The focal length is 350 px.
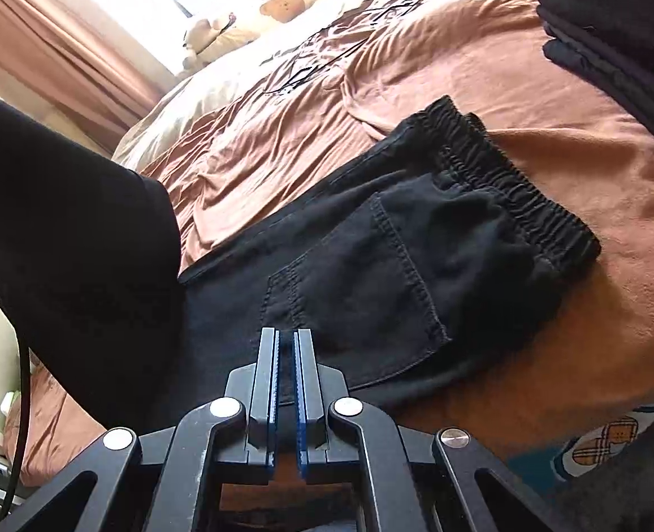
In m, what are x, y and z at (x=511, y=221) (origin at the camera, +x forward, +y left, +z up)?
(0.196, -0.113, 0.026)

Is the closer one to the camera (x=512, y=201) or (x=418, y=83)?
(x=512, y=201)

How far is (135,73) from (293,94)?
49.36 inches

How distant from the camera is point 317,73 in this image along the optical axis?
0.60 meters

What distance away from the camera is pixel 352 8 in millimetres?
726

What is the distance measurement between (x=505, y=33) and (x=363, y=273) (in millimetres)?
399

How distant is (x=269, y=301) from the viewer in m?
0.30

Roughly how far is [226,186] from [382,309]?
412 mm

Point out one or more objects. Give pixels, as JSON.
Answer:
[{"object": "bed", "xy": [599, 139]}]

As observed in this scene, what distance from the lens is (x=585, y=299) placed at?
0.558ft

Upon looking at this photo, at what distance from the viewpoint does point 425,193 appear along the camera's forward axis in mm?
245

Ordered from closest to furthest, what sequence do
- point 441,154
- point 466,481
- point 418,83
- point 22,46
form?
point 466,481, point 441,154, point 418,83, point 22,46

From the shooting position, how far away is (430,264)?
21.7cm

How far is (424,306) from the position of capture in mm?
206

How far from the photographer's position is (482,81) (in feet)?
1.12

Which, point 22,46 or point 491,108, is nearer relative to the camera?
point 491,108

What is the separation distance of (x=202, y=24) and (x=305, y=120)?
122.9 cm

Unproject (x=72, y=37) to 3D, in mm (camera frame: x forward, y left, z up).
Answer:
(1034, 1097, 1019)
